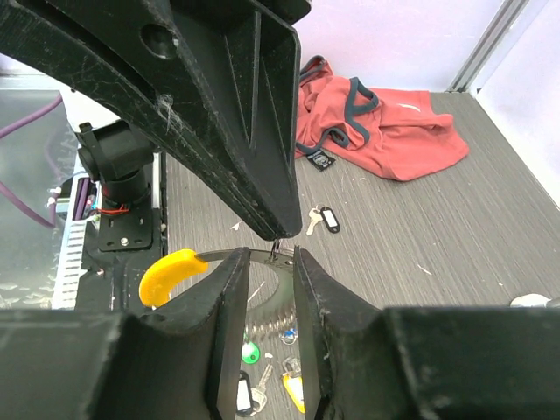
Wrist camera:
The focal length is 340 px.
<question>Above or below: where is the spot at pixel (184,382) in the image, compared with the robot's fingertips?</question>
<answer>below</answer>
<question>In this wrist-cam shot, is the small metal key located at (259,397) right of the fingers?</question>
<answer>no</answer>
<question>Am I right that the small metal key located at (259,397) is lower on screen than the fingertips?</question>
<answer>yes</answer>
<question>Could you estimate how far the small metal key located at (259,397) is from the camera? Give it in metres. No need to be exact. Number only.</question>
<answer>0.39</answer>
